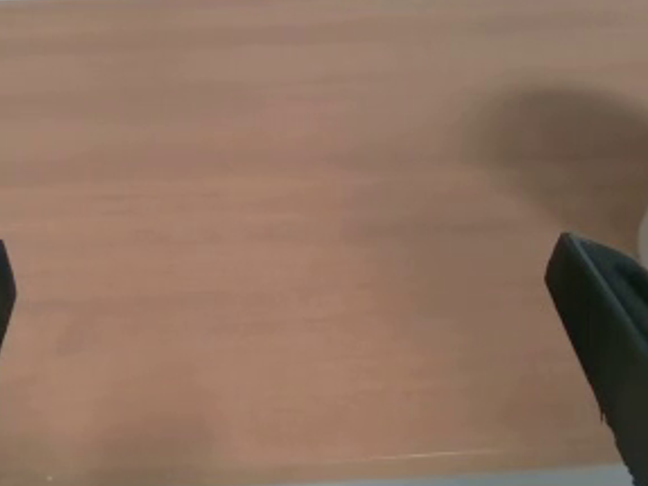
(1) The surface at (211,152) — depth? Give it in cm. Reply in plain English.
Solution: Measured from the camera, the surface at (211,152) is 54.0cm away.
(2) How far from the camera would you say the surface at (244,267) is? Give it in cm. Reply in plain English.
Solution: Seen from the camera, the surface at (244,267) lies at a depth of 44.7cm.
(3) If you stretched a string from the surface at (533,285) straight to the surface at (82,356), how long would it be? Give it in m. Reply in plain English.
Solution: Measured point to point, the surface at (533,285) and the surface at (82,356) are 0.265m apart.
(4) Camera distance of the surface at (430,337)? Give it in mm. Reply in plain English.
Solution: In camera coordinates, the surface at (430,337) has a depth of 414mm.
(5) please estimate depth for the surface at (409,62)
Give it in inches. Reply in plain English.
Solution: Along the camera's viewing axis, the surface at (409,62) is 26.3in out.
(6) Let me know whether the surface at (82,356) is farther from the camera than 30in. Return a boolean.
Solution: false
